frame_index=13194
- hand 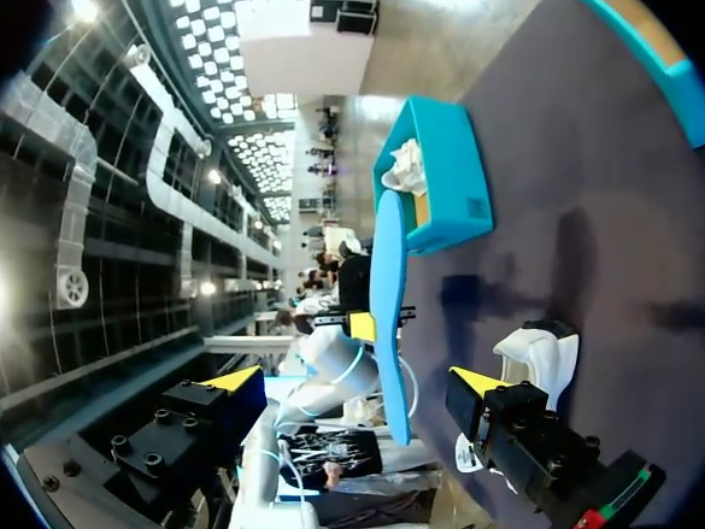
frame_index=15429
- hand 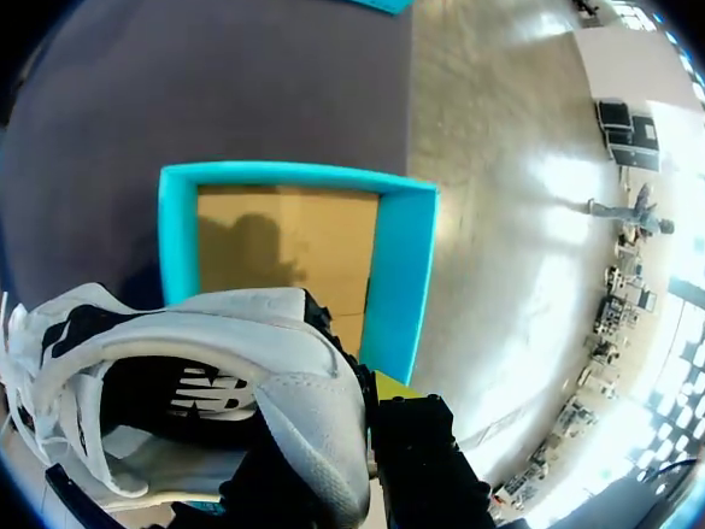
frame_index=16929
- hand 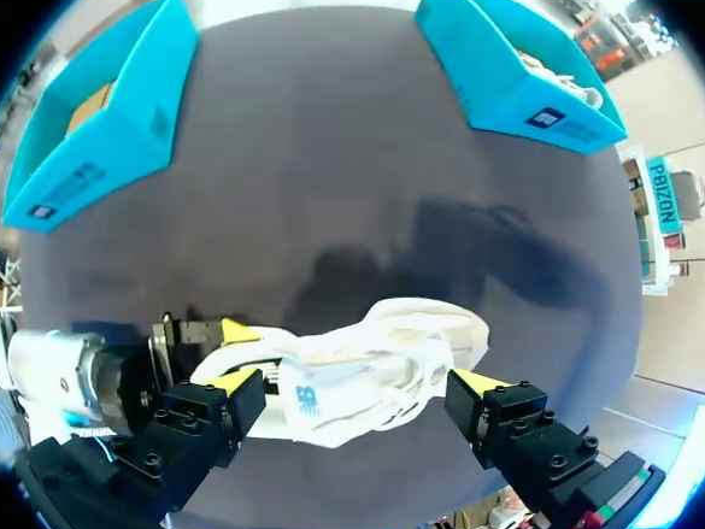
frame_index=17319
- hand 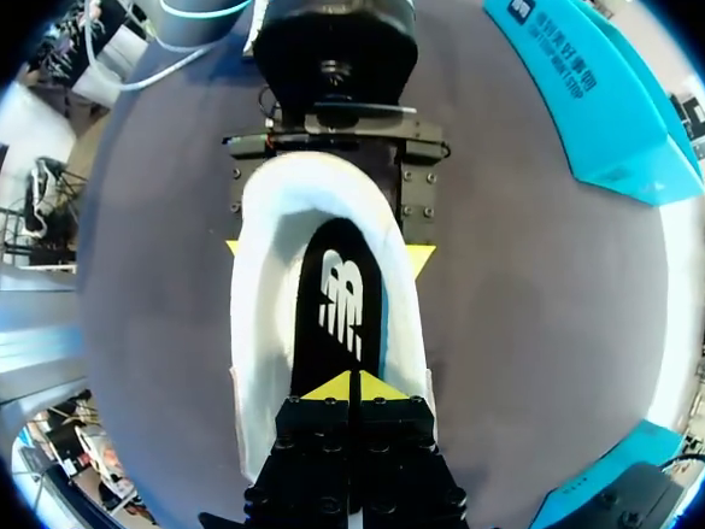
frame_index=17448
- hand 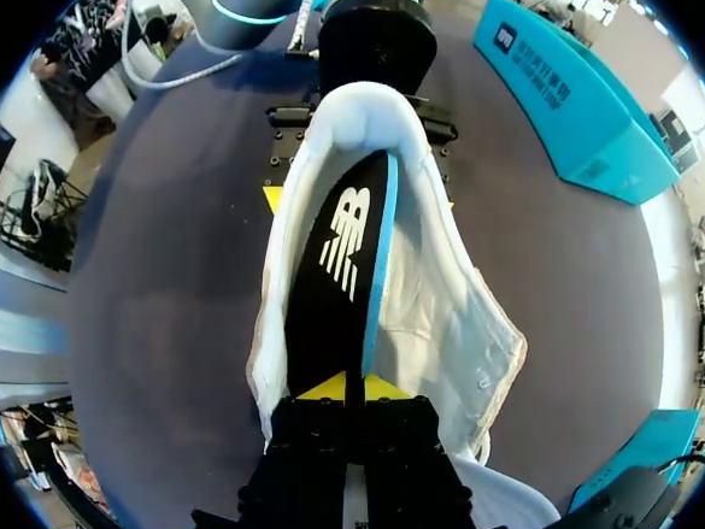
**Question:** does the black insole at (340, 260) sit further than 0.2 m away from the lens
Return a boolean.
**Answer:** False

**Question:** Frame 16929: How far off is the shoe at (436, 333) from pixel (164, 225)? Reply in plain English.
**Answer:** Just about 0.32 m.

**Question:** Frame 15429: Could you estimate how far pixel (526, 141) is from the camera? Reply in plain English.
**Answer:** About 1.64 m.

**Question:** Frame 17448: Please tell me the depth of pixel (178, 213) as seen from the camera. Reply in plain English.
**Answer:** Looks like 0.20 m.

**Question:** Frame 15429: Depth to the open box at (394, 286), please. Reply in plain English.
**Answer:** Around 0.37 m.

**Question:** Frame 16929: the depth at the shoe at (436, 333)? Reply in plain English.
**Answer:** Estimated at 0.20 m.

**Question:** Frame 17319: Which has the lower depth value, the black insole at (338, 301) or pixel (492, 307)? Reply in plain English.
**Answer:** That would be the black insole at (338, 301).

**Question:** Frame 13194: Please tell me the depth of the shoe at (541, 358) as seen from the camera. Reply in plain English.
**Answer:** Around 0.23 m.

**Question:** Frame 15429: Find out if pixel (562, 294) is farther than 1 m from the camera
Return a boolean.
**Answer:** True

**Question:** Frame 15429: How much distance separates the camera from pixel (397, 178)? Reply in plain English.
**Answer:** That's 0.26 m.

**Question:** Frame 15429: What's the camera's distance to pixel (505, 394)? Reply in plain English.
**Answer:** Pixel (505, 394) sits about 2.49 m away.

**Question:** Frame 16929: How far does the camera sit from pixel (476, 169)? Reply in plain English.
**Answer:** Roughly 0.29 m.

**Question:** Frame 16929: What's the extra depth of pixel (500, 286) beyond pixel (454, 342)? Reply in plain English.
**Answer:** About 0.08 m.

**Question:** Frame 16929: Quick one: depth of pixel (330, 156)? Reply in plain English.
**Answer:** Maybe 0.27 m.

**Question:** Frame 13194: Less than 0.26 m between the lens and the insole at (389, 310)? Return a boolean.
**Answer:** True

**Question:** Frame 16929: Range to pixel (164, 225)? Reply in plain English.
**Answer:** It's 0.24 m away.

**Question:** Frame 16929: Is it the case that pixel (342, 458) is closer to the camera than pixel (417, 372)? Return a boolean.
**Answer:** False

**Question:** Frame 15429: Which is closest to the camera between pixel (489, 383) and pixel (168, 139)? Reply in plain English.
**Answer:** Pixel (168, 139), I think.

